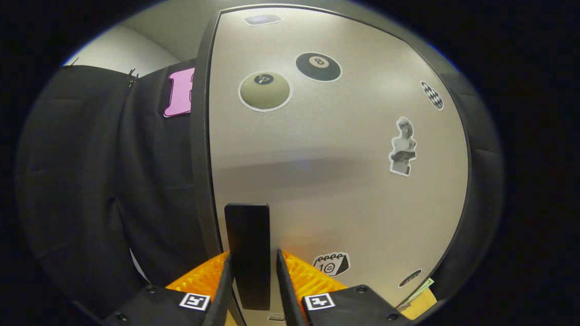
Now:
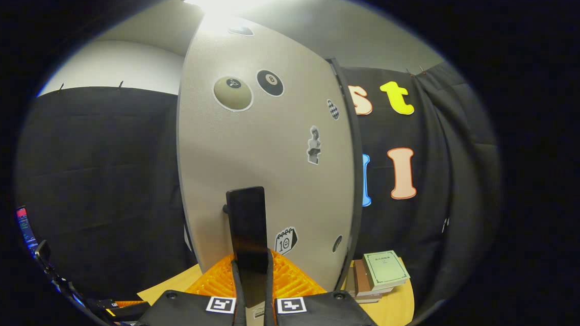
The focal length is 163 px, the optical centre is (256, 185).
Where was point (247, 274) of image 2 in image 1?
moved
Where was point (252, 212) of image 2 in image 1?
moved
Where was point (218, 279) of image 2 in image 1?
on the gripper
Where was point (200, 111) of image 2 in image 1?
moved
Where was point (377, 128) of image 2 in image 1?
hidden
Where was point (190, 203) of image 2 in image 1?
moved
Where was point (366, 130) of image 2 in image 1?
hidden
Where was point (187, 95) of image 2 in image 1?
moved
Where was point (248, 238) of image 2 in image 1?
moved
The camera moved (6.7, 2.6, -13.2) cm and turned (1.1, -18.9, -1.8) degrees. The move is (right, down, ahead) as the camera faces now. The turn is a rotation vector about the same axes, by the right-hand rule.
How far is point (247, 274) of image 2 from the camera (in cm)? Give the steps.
In image 1: it moved, so can't triangulate
Depth: about 12.3 cm
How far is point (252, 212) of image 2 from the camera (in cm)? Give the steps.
In image 1: it moved, so can't triangulate
Depth: about 12.2 cm
